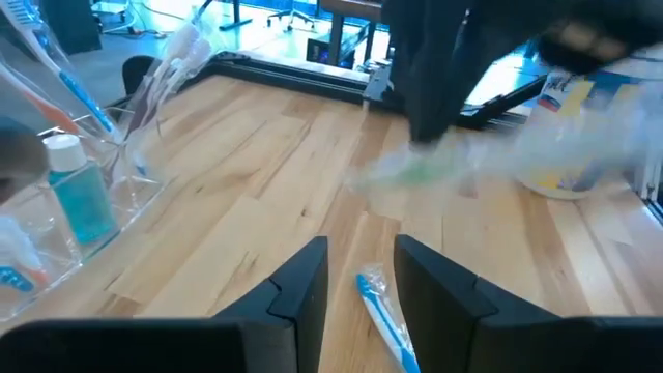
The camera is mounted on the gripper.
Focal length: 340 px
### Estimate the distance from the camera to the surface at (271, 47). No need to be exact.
Approximately 3410 millimeters.

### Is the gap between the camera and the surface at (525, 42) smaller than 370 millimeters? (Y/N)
Y.

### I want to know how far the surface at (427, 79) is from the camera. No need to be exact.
Maybe 150 millimeters.

